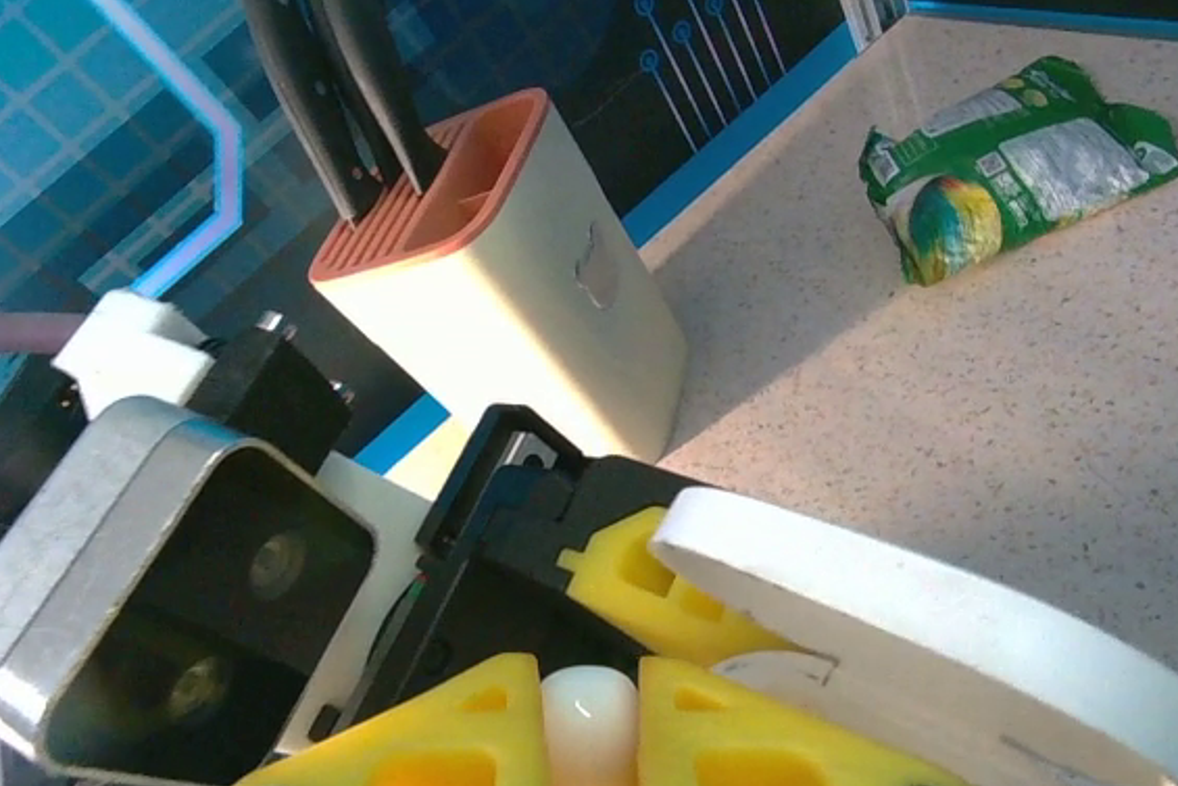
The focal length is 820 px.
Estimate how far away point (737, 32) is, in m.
0.700
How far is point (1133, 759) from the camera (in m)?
0.068
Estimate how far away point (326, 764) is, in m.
0.068
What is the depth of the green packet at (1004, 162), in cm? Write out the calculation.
True size ≈ 15.9 cm
Opposite edges: (879, 216), (1136, 106)
Size in the image = √((1136 − 879)² + (216 − 106)²) = 280 px
Depth = focal length × true size ÷ size in the image = 820 × 15.9 ÷ 280 = 46.6 cm
